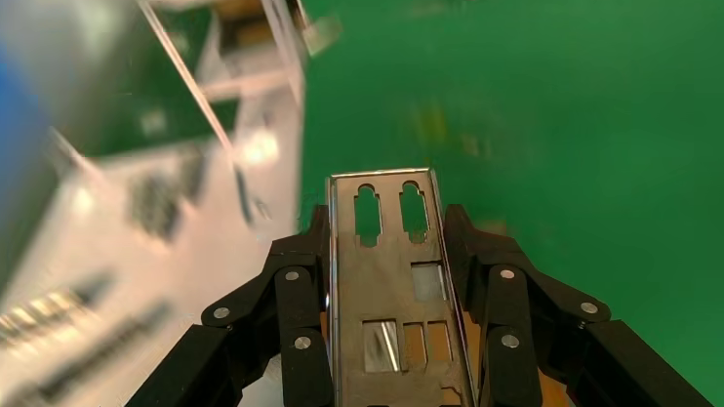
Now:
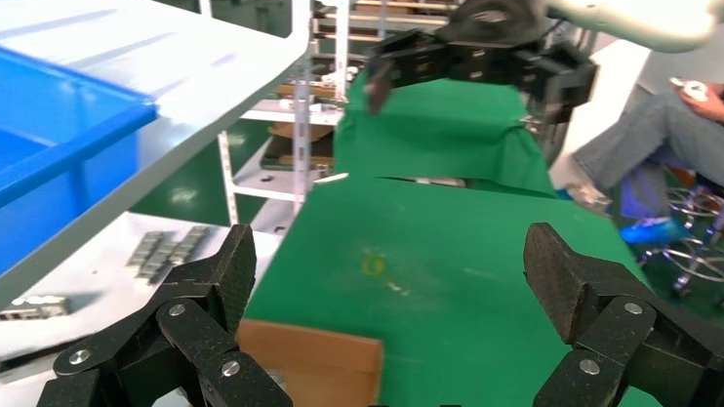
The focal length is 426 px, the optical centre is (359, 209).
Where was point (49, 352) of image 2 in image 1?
[92, 362]
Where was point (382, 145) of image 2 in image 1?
out of view
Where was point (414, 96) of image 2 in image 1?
out of view
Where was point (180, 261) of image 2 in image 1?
[188, 199]
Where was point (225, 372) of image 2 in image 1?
on the gripper
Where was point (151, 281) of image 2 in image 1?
[166, 235]
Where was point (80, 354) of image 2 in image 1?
on the gripper
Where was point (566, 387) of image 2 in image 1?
on the gripper
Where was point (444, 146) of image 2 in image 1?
out of view
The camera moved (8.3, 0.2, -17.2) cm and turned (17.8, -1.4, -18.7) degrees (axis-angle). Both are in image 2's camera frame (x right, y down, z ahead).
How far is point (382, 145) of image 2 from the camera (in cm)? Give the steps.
In image 1: out of view, so can't triangulate
Estimated depth ≈ 137.2 cm
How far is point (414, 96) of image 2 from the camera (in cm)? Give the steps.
In image 1: out of view, so can't triangulate
Estimated depth ≈ 139.2 cm
